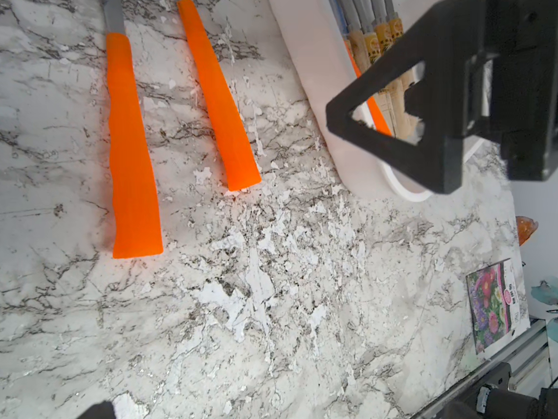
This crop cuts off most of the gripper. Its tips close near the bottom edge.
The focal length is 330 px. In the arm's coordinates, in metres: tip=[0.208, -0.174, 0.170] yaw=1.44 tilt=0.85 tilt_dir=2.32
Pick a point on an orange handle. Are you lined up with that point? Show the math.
Orange handle: at (232, 140)
Going straight down, the gripper lands at: (132, 342)
Offset right in the picture ≈ 0.062 m
Offset up in the picture ≈ 0.141 m
Picture right, in the arm's axes = (cos(yaw), sin(yaw)) = (cos(1.44), sin(1.44)) = (0.130, 0.991)
Picture up, in the arm's axes = (-sin(yaw), cos(yaw)) = (-0.991, 0.130)
Move = offset right × picture right + offset up × picture up = 0.062 × (0.130, 0.991) + 0.141 × (-0.991, 0.130) = (-0.132, 0.080) m
Target = tip + move = (0.208, -0.174) + (-0.132, 0.080) = (0.076, -0.094) m
Distance to move = √((-0.132)² + 0.080²) = 0.154 m
Lined up (within 0.02 m)? 0.154 ≥ 0.02, so no
